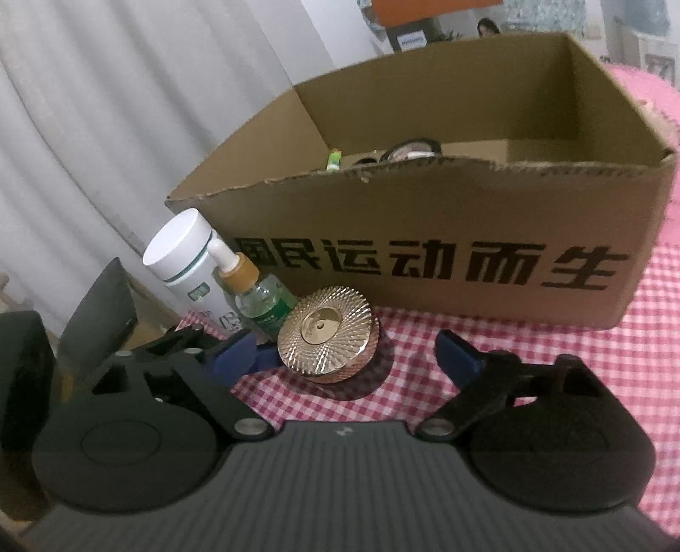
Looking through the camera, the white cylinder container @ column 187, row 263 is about 0.183 m away.
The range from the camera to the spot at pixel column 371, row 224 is 0.148 m.
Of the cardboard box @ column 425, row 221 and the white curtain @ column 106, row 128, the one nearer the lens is the cardboard box.
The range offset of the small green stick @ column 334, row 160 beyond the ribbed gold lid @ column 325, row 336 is 0.206 m.
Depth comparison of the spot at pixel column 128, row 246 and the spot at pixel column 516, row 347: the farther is the spot at pixel column 128, row 246.
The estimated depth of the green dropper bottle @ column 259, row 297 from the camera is 0.192 m.
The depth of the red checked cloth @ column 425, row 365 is 0.176 m.
